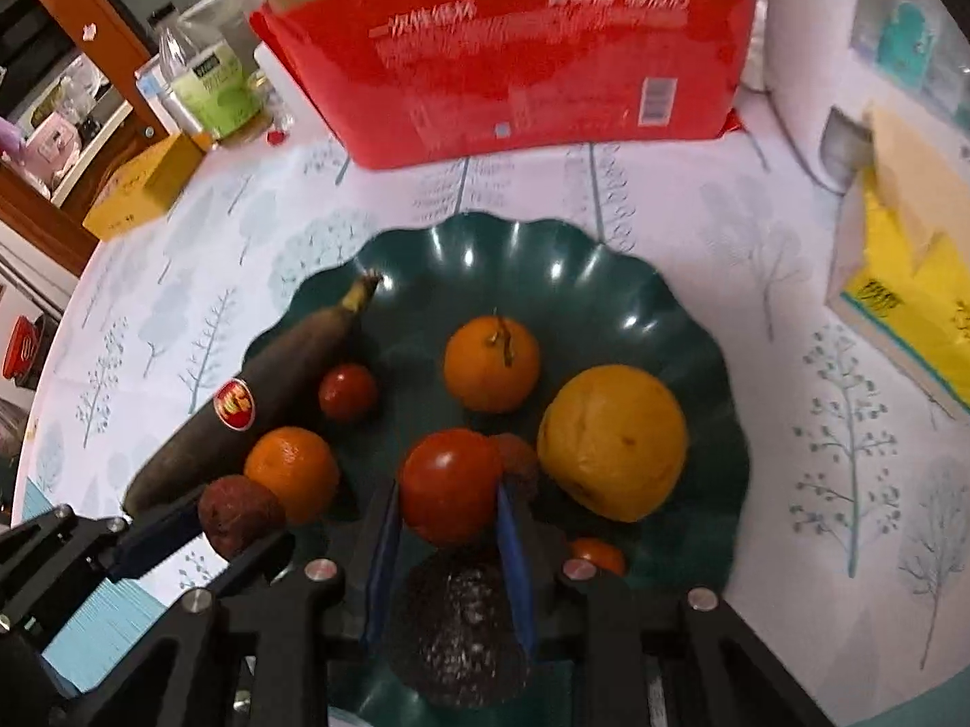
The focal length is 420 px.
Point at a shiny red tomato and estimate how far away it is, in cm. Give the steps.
Location: (451, 474)
Edges: (437, 545), (459, 428)
Size in the image = √((459 - 437)² + (545 - 428)²) = 119 px
Real size ≈ 3.6 cm
Depth = focal length · real size / size in the image = 420 · 3.6 / 119 = 12.7 cm
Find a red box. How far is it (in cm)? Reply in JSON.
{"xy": [515, 47], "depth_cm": 16.1}
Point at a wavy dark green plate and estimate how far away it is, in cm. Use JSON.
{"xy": [595, 305], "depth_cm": 17.6}
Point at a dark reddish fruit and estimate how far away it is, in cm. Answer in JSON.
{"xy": [239, 510], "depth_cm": 12.8}
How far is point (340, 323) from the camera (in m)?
0.18
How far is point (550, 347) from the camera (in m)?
0.18
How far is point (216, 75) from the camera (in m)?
0.27
